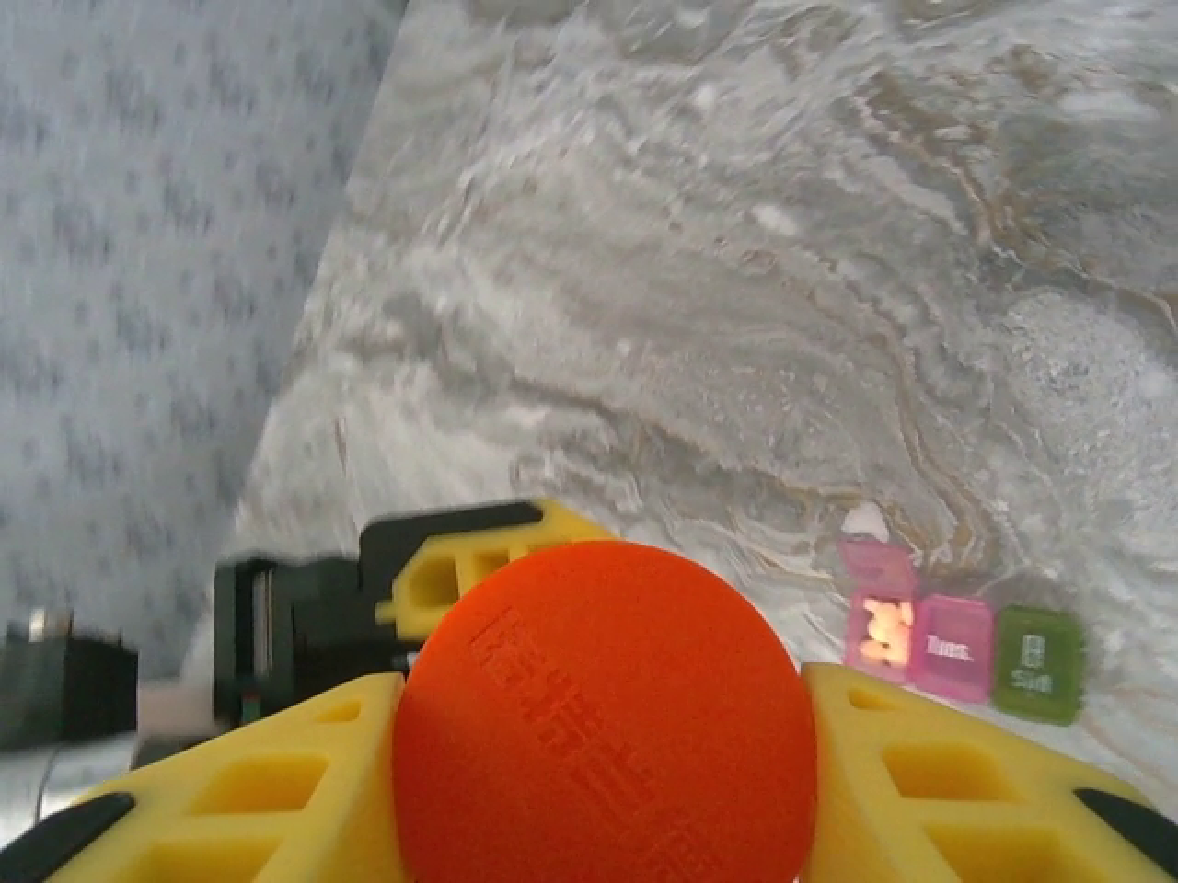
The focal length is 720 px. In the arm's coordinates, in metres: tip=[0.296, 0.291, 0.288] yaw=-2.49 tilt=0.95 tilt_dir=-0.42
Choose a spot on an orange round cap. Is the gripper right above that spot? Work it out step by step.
Orange round cap: pixel (604, 709)
Spot straight below the gripper: (599, 714)
Error right in the picture ≈ 0.009 m
Error up in the picture ≈ 0.001 m
Picture right, in the arm's axes = (cos(yaw), sin(yaw)) = (cos(-2.49), sin(-2.49)) = (-0.795, -0.606)
Picture up, in the arm's axes = (-sin(yaw), cos(yaw)) = (0.606, -0.795)
Move = error right * picture right + error up * picture up = 0.009 * (-0.795, -0.606) + 0.001 * (0.606, -0.795) = (-0.007, -0.006) m
Target = tip + move = (0.296, 0.291) + (-0.007, -0.006) = (0.289, 0.285) m
Length of the move = sqrt((-0.007)^2 + (-0.006)^2) = 0.009 m
Lined up (within 0.02 m)? 0.009 < 0.02, so yes
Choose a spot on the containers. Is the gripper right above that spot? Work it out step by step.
Containers: pixel (958, 644)
Spot straight below the gripper: (599, 714)
Error right in the picture ≈ 0.010 m
Error up in the picture ≈ 0.021 m
Picture right, in the arm's axes = (cos(yaw), sin(yaw)) = (cos(-2.49), sin(-2.49)) = (-0.795, -0.606)
Picture up, in the arm's axes = (-sin(yaw), cos(yaw)) = (0.606, -0.795)
Move = error right * picture right + error up * picture up = 0.010 * (-0.795, -0.606) + 0.021 * (0.606, -0.795) = (0.005, -0.023) m
Target = tip + move = (0.296, 0.291) + (0.005, -0.023) = (0.301, 0.268) m
Length of the move = sqrt(0.005^2 + (-0.023)^2) = 0.024 m
Lined up (within 0.02 m)? 0.024 >= 0.02, so no
